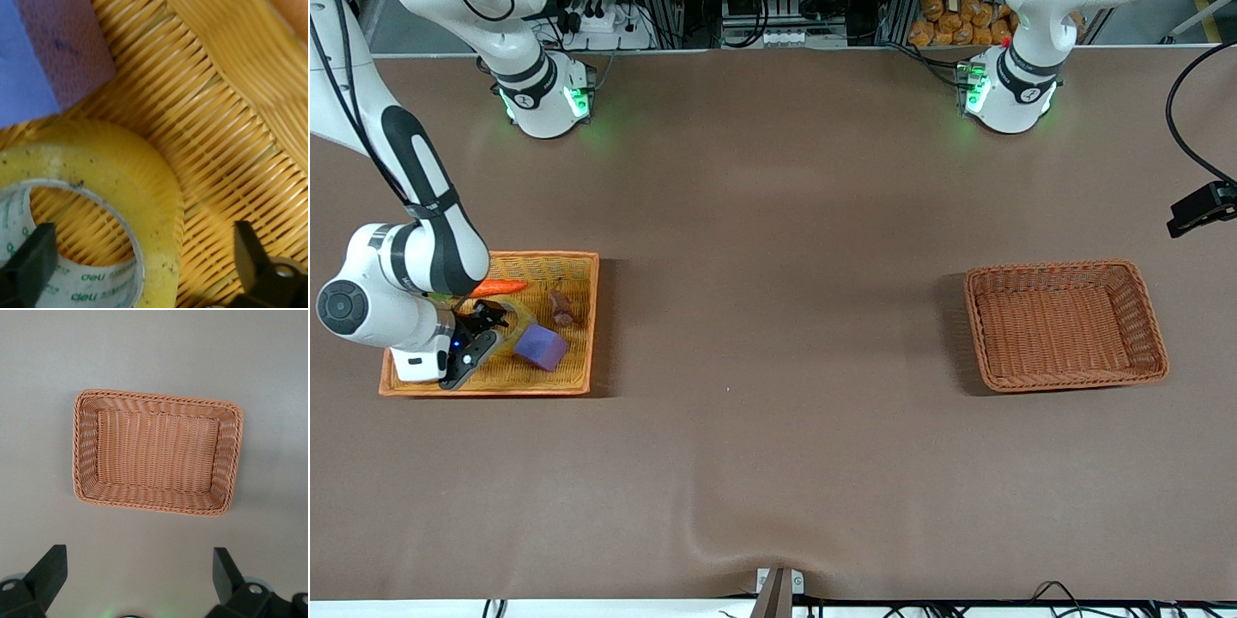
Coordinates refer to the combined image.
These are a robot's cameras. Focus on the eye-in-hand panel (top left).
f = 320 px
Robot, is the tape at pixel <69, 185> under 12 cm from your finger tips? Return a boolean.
true
